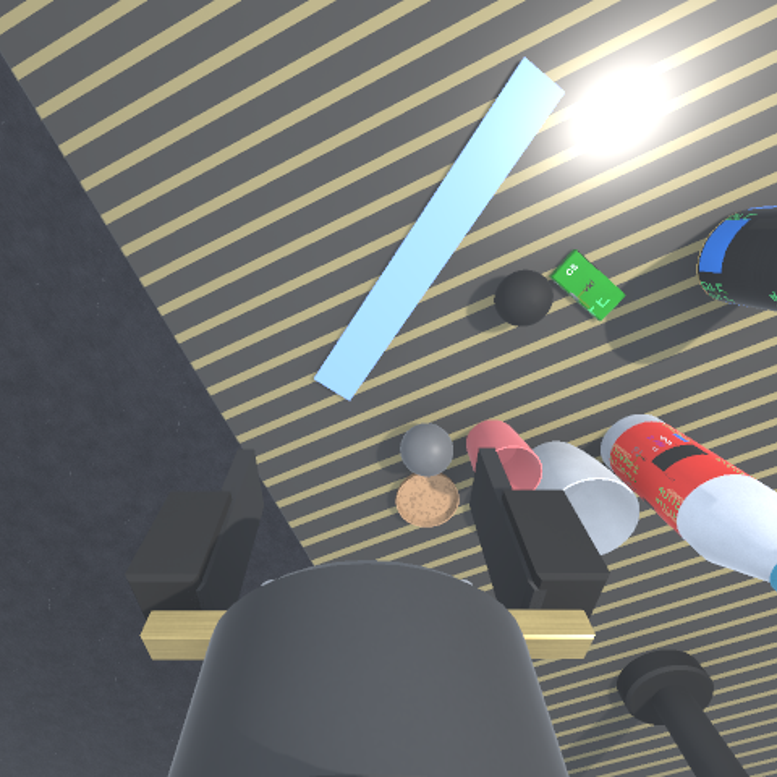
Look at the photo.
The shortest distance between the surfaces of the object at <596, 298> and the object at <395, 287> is 3 inches.
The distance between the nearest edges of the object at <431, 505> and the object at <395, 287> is 3 inches.
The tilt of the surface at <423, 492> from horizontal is 0 degrees.
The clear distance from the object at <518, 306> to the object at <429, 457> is 4 inches.
